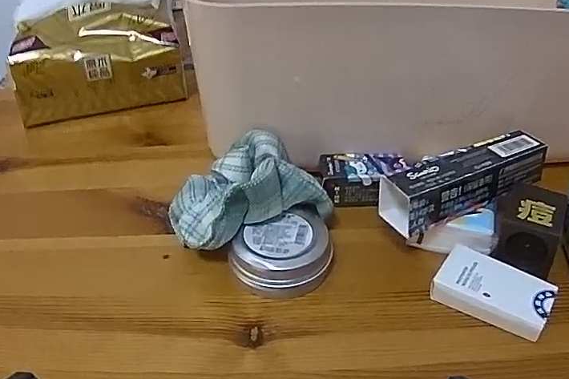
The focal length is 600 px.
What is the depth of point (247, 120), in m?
0.34
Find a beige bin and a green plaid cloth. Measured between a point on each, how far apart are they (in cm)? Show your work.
Beige bin: at (413, 45), depth ≈ 30.1 cm
Green plaid cloth: at (248, 186), depth ≈ 29.5 cm
Gap across the image ≈ 11.8 cm
Depth gap = 30.1 − 29.5 = 0.6 cm
Total distance = √(gap across the image² + depth gap²) = √(11.8² + 0.6²) = 11.8 cm
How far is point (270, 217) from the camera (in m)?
0.32
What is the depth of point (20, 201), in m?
0.38
